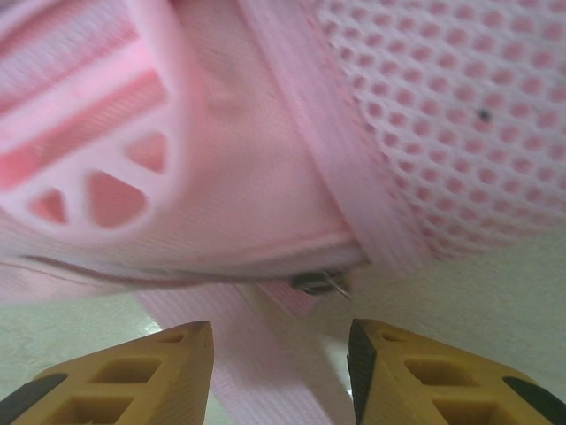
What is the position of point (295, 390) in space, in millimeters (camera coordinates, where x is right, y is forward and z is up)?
(5, 114, -59)

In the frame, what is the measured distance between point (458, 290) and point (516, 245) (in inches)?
0.76

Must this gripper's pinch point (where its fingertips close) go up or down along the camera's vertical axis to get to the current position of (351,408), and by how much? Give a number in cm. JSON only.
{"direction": "down", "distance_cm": 2.9}

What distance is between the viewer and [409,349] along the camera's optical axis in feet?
0.241

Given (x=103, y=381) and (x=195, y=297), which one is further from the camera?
(x=195, y=297)

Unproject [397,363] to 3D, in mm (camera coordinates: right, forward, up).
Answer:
(23, 68, -30)

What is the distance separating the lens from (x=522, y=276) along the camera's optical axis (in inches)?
3.68

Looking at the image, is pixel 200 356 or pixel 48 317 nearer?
pixel 200 356

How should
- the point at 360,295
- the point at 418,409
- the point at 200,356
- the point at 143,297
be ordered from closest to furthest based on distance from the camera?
1. the point at 418,409
2. the point at 200,356
3. the point at 360,295
4. the point at 143,297

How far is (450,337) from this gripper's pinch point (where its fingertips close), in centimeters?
4.9

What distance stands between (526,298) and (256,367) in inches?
3.33

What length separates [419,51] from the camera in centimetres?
6.9

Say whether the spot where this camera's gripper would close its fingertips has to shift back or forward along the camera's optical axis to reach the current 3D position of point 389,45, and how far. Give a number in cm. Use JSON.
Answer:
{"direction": "back", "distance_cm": 2.4}

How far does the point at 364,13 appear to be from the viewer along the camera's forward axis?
7.1 cm

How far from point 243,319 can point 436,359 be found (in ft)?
0.216

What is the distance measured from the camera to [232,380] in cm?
12.1

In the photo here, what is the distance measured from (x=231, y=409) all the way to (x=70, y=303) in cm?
7.8

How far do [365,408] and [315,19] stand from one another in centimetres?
8.7

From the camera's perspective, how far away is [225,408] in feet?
0.400

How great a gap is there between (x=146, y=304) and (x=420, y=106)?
113 mm

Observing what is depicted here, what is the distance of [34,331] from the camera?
14.7cm

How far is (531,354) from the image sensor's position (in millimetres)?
94

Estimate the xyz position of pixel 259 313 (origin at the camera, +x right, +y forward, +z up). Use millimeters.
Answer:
(-7, 117, -35)

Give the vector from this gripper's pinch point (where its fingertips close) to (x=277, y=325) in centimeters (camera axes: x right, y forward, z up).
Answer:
(-0.2, 2.1, -0.4)

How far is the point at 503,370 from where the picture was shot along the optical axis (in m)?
0.065

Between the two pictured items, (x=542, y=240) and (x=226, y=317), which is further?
(x=226, y=317)

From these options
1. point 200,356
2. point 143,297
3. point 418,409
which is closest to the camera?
point 418,409
